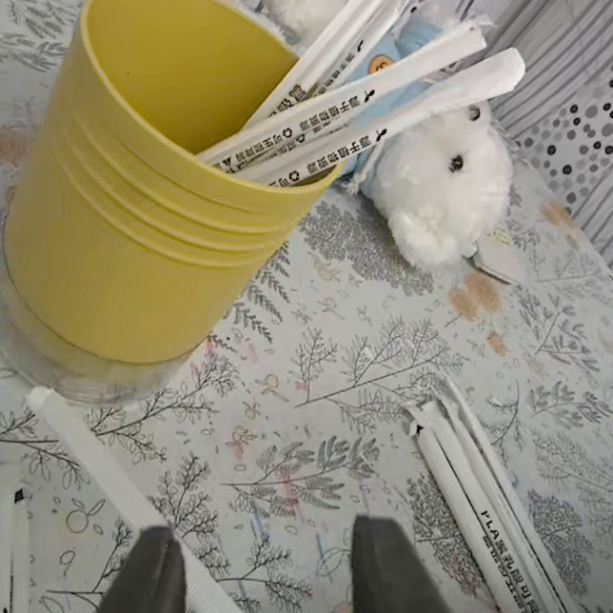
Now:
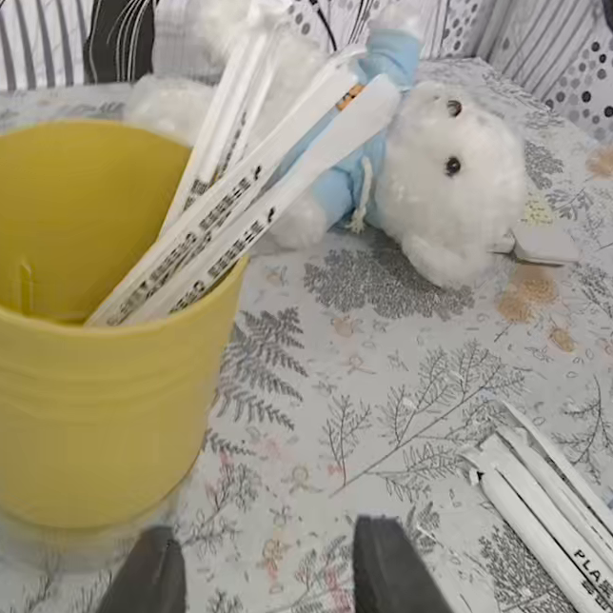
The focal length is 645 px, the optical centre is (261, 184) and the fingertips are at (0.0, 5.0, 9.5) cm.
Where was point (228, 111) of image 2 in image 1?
[344, 35]
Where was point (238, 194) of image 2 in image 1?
[344, 110]
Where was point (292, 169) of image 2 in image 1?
[405, 104]
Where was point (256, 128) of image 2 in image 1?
[368, 58]
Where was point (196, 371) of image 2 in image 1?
[263, 251]
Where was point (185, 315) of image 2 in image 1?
[295, 194]
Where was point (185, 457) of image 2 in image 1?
[202, 330]
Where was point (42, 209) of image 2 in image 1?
[137, 62]
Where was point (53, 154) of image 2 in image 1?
[168, 16]
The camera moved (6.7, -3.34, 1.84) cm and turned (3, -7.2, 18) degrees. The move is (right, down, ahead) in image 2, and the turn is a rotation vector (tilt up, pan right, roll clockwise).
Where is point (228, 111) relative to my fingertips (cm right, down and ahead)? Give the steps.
In image 1: (344, 35)
Lens distortion: small
With the camera's turn undone = (344, 35) rotated by (-3, 7.2, -18) degrees = (380, 36)
Disparity in x = 380 - 228 = 152 px
Pixels from centre = 380 - 261 = 119 px
Depth = (focal length * move right - pixels from centre * move ahead) / disparity = (645 * 6.7 - 119 * 1.84) / 152 = (4321.5 - 218.96) / 152 = 4102.54 / 152 = 27.0 cm
Right of the camera: about -1.4 cm
Down from the camera: about -2.8 cm
From the fingertips = (right, down, depth) - fingertips = (-1.4, -2.8, 27.0) - (0.0, 5.0, 9.5) = (-1.4, -7.8, 17.5) cm
Between the fingers? no
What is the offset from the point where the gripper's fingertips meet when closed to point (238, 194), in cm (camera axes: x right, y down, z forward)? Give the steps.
In image 1: (344, 110)
Lens distortion: small
With the camera's turn undone = (344, 110) rotated by (-3, 7.2, -18) degrees = (404, 107)
Disparity in x = 404 - 238 = 166 px
Pixels from centre = 404 - 261 = 143 px
Depth = (focal length * move right - pixels from centre * move ahead) / disparity = (645 * 6.7 - 143 * 1.84) / 166 = (4321.5 - 263.12) / 166 = 4058.38 / 166 = 24.4 cm
Right of the camera = (x - centre x) * depth / focal length = (238 - 261) * 24.4 / 645 = -0.9 cm
Down from the camera = (y - centre y) * depth / focal length = (194 - 184) * 24.4 / 645 = 0.4 cm
From the fingertips = (right, down, depth) - fingertips = (-0.9, 0.4, 24.4) - (0.0, 5.0, 9.5) = (-0.9, -4.6, 14.9) cm
Between the fingers? no
